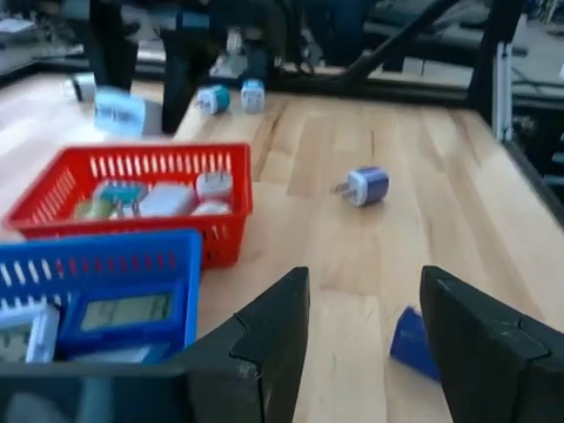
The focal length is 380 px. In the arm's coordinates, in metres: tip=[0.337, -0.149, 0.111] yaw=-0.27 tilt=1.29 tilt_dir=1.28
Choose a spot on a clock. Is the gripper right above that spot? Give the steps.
Clock: pixel (12, 334)
Going straight down, the gripper lands: below the picture
Error right in the picture ≈ -0.158 m
Error up in the picture ≈ 0.036 m
Picture right, in the arm's axes = (cos(yaw), sin(yaw)) = (cos(-0.27), sin(-0.27)) = (0.964, -0.267)
Picture up, in the arm's axes = (-sin(yaw), cos(yaw)) = (0.267, 0.964)
Move = error right × picture right + error up × picture up = -0.158 × (0.964, -0.267) + 0.036 × (0.267, 0.964) = (-0.143, 0.077) m
Target = tip + move = (0.337, -0.149) + (-0.143, 0.077) = (0.194, -0.072) m
Length of the move = √((-0.143)² + 0.077²) = 0.162 m
Lined up (within 0.02 m)? 0.162 ≥ 0.02, so no
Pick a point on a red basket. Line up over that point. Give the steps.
Red basket: pixel (149, 165)
Going straight down, the gripper lands: below the picture
Error right in the picture ≈ -0.164 m
Error up in the picture ≈ 0.218 m
Picture right, in the arm's axes = (cos(yaw), sin(yaw)) = (cos(-0.27), sin(-0.27)) = (0.964, -0.267)
Picture up, in the arm's axes = (-sin(yaw), cos(yaw)) = (0.267, 0.964)
Move = error right × picture right + error up × picture up = -0.164 × (0.964, -0.267) + 0.218 × (0.267, 0.964) = (-0.100, 0.254) m
Target = tip + move = (0.337, -0.149) + (-0.100, 0.254) = (0.237, 0.105) m
Length of the move = √((-0.100)² + 0.254²) = 0.273 m
Lined up already (within 0.02 m)? 0.273 ≥ 0.02, so no
